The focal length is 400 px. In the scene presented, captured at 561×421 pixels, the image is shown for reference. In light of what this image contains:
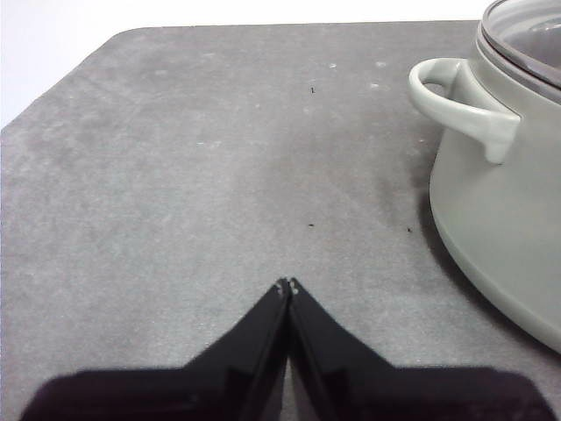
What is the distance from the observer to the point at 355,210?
316mm

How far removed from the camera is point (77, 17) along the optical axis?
705 mm

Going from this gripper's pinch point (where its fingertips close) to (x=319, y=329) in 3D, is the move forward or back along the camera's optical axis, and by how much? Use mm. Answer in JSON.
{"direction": "back", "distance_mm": 38}

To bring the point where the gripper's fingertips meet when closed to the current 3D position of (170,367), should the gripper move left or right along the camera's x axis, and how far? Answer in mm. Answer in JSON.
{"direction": "left", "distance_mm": 63}

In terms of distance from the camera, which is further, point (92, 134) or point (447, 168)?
point (92, 134)

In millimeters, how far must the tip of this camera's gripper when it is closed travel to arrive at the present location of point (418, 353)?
126

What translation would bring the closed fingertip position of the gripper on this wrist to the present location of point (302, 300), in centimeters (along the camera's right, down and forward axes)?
(0.5, -0.2, -2.0)

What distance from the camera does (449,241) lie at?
0.25m

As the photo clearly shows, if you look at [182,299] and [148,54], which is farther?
[148,54]

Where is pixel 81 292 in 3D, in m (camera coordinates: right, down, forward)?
(-0.135, 0.054, 0.263)

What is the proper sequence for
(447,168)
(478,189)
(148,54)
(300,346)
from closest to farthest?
(300,346) < (478,189) < (447,168) < (148,54)

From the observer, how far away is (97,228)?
31.0 centimetres

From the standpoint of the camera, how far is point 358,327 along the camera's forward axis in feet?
0.77

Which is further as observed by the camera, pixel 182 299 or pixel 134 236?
pixel 134 236

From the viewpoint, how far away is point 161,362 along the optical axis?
224 millimetres

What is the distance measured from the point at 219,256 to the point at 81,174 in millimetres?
177

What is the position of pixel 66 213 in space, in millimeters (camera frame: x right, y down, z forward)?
(-180, 2, 326)

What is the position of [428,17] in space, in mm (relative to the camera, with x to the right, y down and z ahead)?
(246, -339, 699)

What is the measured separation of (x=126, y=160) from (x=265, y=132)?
13.9 centimetres

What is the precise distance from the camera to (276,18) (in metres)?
0.72

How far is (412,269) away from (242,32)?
55.9 centimetres

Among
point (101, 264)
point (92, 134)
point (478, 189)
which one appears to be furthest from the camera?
point (92, 134)

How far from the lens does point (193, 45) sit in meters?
0.64

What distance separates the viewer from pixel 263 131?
418 millimetres

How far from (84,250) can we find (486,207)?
26.8 cm

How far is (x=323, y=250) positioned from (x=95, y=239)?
0.560 feet

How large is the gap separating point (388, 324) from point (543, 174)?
4.56 inches
